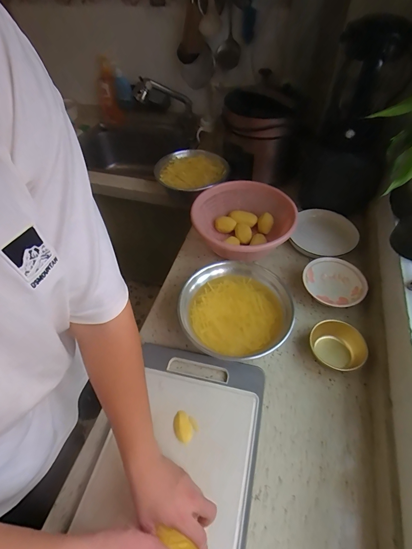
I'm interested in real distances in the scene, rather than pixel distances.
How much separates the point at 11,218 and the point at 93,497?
1.641ft

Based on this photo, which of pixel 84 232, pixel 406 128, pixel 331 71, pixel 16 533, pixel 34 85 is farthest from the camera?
pixel 331 71

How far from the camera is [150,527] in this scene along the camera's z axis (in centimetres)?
42.1

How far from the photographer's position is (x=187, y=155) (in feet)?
3.446

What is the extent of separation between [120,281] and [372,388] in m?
0.552

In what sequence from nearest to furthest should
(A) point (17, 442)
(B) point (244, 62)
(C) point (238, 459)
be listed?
1. (A) point (17, 442)
2. (C) point (238, 459)
3. (B) point (244, 62)

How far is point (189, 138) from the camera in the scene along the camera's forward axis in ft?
4.305

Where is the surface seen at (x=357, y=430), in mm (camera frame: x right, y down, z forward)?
(295, 303, 570)

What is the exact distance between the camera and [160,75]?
1152 millimetres

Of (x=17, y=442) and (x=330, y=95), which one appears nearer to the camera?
(x=17, y=442)

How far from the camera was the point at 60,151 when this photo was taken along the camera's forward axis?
0.824 ft

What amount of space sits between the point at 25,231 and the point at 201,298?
0.507 metres

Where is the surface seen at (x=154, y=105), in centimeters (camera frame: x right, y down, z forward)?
(-23.6, -77.6, 134.4)

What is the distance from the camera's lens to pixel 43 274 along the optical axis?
0.268 m

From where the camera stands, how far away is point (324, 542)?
46.6 centimetres

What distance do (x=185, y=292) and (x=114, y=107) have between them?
1072 millimetres

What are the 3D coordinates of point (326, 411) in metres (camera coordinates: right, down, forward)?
(0.242, 0.275, 0.586)

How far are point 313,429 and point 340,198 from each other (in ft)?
2.779

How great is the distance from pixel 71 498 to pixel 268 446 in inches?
13.93

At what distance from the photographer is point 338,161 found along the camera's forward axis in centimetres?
95.2

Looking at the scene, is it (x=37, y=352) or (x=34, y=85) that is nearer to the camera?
(x=34, y=85)

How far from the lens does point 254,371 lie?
62.5 centimetres

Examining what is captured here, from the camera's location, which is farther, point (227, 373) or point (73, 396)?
point (227, 373)
